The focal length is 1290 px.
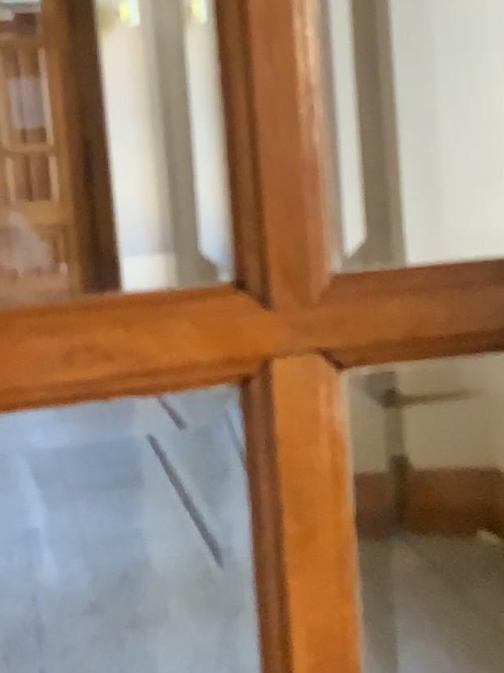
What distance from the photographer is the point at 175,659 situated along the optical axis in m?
3.76

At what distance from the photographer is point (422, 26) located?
4439 mm

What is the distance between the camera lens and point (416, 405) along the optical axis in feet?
15.6

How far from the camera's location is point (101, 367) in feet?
2.75

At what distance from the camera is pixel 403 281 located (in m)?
0.88

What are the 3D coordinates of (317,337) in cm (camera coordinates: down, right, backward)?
(0, 4, -85)

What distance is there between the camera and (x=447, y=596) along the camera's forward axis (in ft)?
13.2

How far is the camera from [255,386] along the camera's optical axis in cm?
86

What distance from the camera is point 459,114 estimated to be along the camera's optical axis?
4.48 m

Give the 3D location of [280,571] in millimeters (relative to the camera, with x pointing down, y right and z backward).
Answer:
(158, 20, -878)

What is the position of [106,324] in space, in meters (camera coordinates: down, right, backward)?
(-0.01, -0.09, -0.83)

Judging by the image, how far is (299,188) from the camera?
829 millimetres
